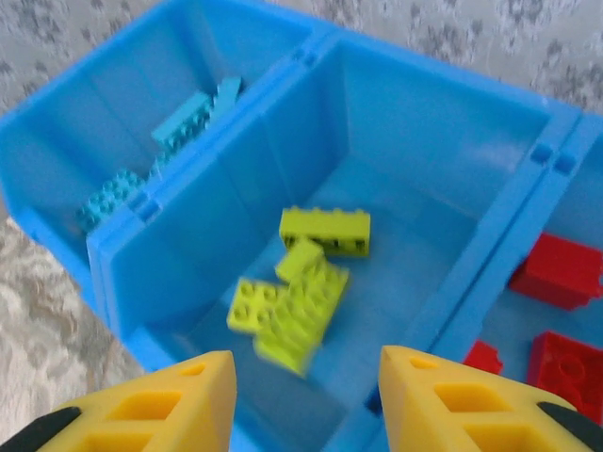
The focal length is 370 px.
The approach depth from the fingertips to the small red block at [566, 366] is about 8.2 centimetres.
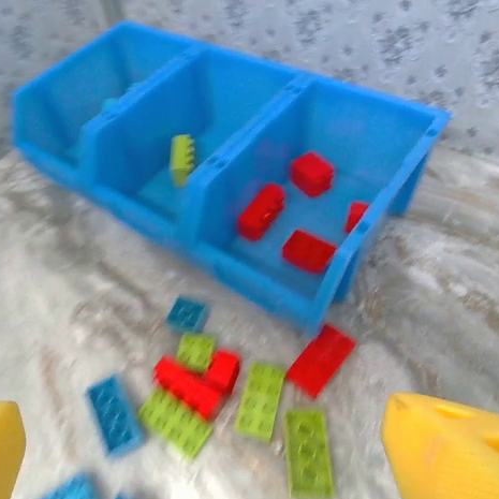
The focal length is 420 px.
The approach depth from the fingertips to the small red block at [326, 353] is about 23.0 centimetres.
